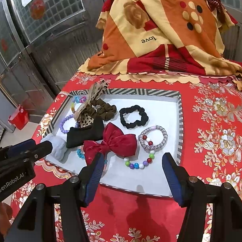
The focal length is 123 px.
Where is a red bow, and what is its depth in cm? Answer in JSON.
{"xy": [114, 140], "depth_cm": 23.6}
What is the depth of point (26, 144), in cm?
14.0
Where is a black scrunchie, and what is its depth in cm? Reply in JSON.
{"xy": [143, 118], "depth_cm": 27.4}
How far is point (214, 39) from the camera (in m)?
0.34
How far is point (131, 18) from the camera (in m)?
0.35
